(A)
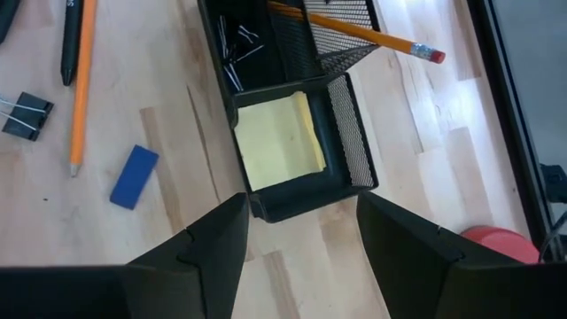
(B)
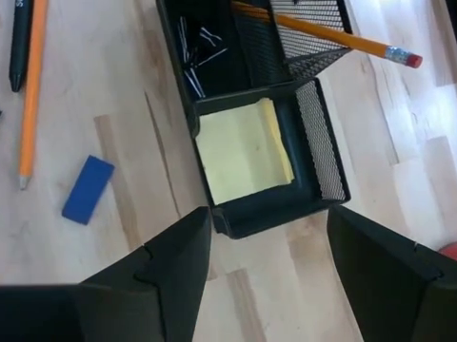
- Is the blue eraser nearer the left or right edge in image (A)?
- Left.
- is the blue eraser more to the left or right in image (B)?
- Left.
